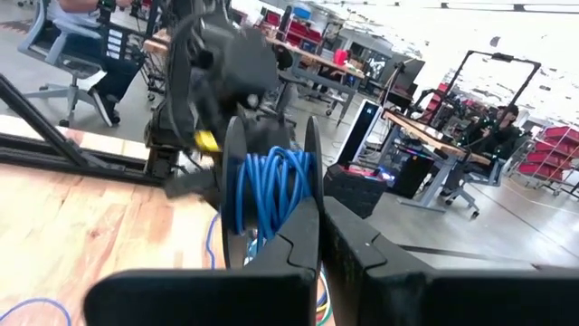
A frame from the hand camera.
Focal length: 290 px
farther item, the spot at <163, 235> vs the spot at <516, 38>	spot at <516, 38>
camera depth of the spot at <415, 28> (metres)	4.52
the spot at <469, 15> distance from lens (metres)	4.13
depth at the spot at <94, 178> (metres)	0.55
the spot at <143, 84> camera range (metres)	3.37
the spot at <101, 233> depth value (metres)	0.45
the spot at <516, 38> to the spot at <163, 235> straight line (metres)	5.24
